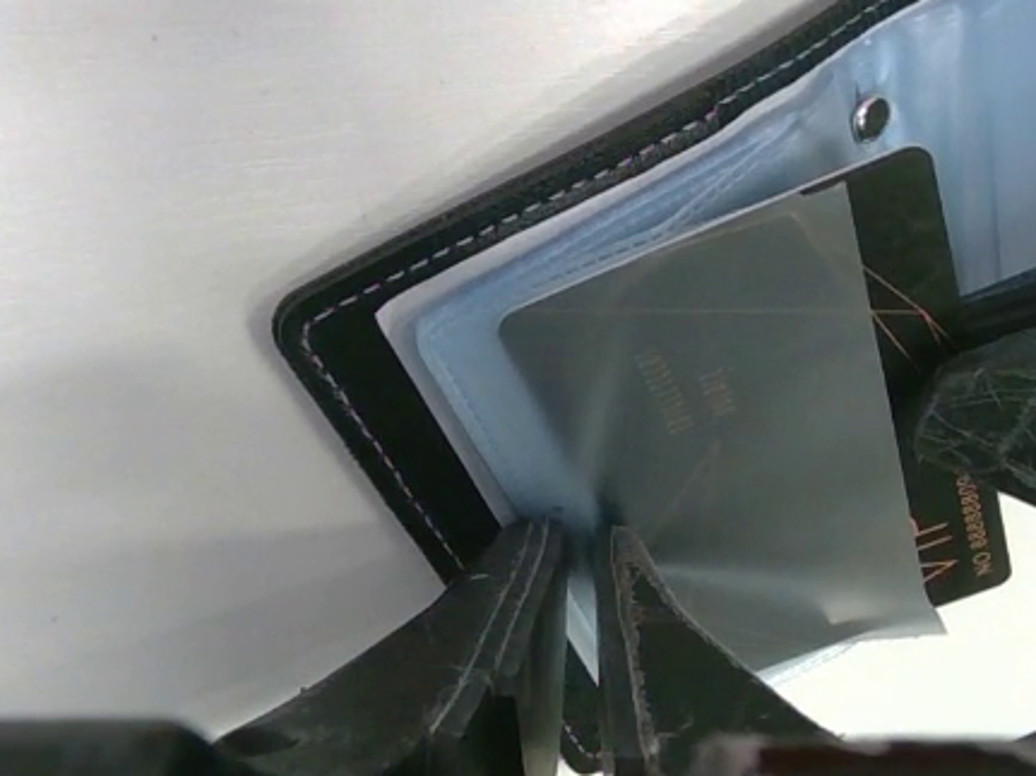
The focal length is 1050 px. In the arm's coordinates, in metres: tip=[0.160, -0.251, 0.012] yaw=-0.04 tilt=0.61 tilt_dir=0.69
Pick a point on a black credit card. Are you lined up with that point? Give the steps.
Black credit card: pixel (953, 536)
Where the gripper would land if lowered straight down: (560, 525)
Gap right in the picture ≈ 0.058 m
Gap up in the picture ≈ -0.008 m
Picture right, in the arm's axes = (cos(yaw), sin(yaw)) = (cos(-0.04), sin(-0.04)) = (0.999, -0.040)
Picture up, in the arm's axes = (-sin(yaw), cos(yaw)) = (0.040, 0.999)
Move = gap right * picture right + gap up * picture up = 0.058 * (0.999, -0.040) + (-0.008) * (0.040, 0.999) = (0.058, -0.010) m
Goal = tip + move = (0.160, -0.251) + (0.058, -0.010) = (0.218, -0.261) m
Length of the move = sqrt(0.058^2 + (-0.010)^2) = 0.059 m
Lined up (within 0.02 m)? 0.059 >= 0.02, so no
